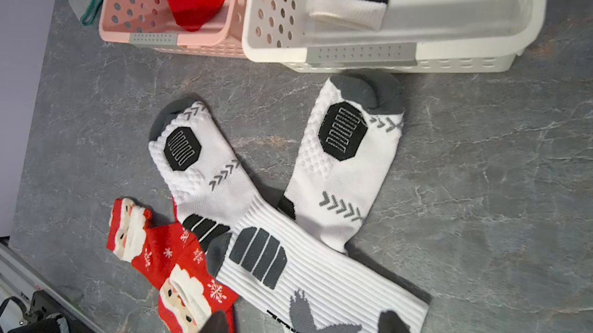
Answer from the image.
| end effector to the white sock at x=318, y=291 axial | 14.9 cm |
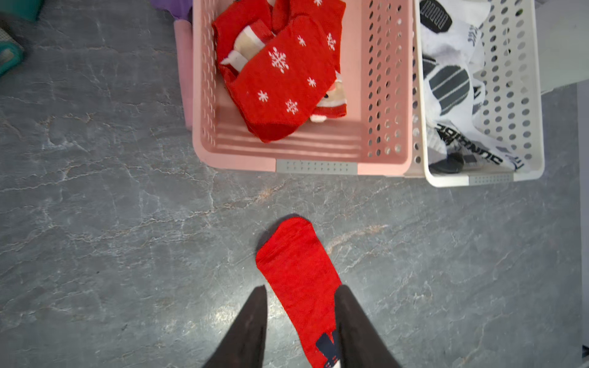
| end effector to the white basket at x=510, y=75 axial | 27.7 cm |
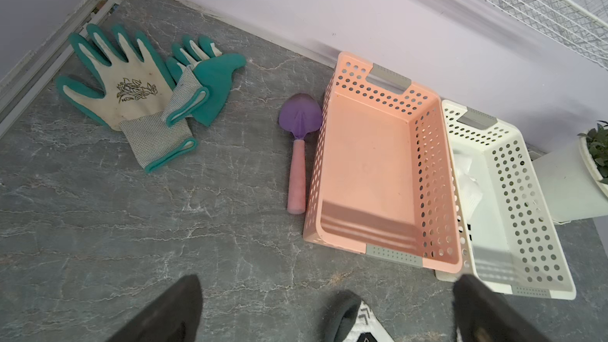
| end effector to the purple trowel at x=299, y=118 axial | 33.1 cm |
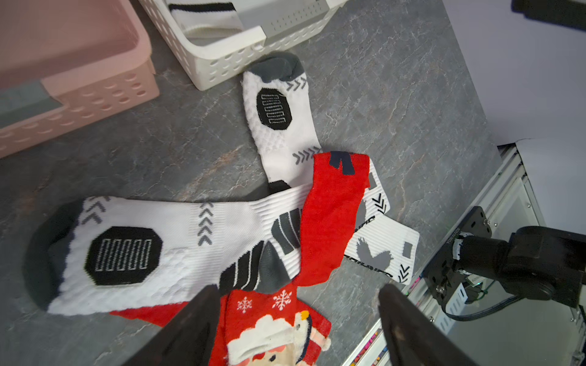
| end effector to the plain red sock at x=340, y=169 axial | 16.9 cm |
